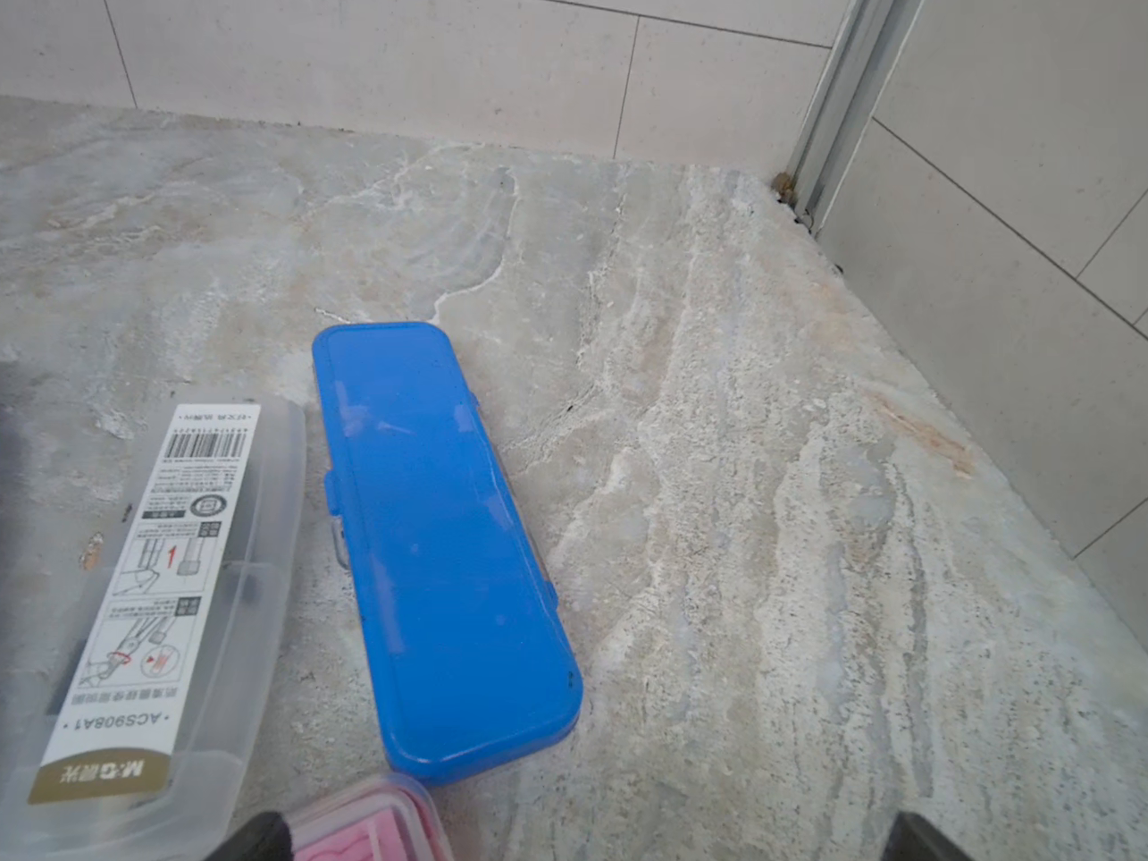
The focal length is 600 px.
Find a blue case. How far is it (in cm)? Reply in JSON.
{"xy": [474, 674], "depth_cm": 15.3}
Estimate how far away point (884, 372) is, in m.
0.316
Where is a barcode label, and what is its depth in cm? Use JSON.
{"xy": [195, 443], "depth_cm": 18.4}
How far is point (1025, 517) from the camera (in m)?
0.261
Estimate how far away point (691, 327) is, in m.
0.304
